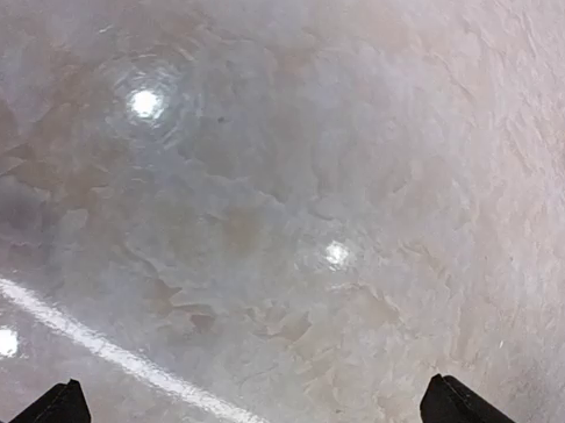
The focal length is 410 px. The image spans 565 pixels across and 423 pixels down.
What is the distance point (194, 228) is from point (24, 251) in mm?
88

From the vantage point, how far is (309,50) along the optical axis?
0.749 feet

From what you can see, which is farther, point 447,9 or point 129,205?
point 447,9

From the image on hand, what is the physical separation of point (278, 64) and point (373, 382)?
22.7 cm

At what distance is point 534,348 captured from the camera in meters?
0.401

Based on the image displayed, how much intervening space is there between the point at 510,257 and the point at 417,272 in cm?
13.1

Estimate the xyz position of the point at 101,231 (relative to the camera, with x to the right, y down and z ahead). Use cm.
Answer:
(-8.8, 1.0, 18.7)

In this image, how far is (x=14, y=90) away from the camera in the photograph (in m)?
0.160

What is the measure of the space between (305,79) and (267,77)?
0.024 m

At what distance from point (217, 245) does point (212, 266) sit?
12mm

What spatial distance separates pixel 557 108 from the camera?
373 millimetres

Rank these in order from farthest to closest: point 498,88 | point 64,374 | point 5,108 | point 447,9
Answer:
1. point 498,88
2. point 447,9
3. point 64,374
4. point 5,108

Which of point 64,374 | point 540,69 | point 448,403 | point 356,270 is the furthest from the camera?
point 540,69

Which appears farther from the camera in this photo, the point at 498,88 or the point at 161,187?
the point at 498,88

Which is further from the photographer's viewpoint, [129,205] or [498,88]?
[498,88]

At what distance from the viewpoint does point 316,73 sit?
0.232 meters

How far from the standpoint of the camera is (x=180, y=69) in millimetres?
196

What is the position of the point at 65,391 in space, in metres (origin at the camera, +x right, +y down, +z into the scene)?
(-0.051, 0.044, 0.083)

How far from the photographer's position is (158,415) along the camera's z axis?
8.24 inches

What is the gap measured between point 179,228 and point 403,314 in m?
0.175

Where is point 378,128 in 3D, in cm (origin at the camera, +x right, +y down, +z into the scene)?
(6.2, -5.3, 25.6)

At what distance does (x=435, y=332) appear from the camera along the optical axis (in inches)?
12.00

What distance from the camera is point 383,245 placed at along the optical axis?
0.267 metres
